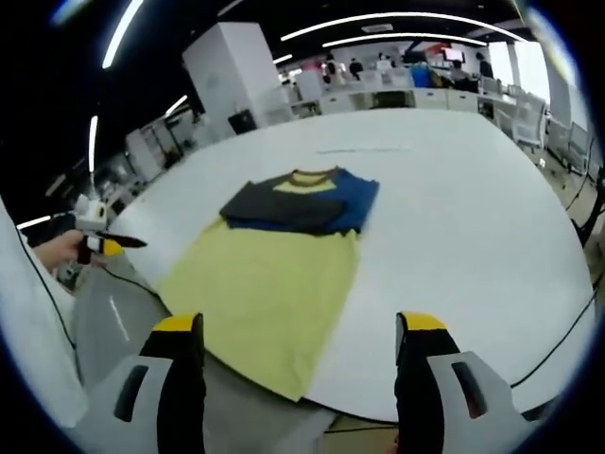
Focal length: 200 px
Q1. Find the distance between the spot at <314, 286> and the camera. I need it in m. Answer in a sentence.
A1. The spot at <314, 286> appears at a camera distance of 0.250 m.

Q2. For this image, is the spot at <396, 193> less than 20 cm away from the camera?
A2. No.

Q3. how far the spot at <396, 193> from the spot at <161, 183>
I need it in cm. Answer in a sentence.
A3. The actual distance between the spot at <396, 193> and the spot at <161, 183> is close to 157.3 cm.

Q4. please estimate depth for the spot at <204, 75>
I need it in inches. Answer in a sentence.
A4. The z-distance from the camera to the spot at <204, 75> is 91.4 in.

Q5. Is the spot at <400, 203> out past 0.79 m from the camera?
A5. No.

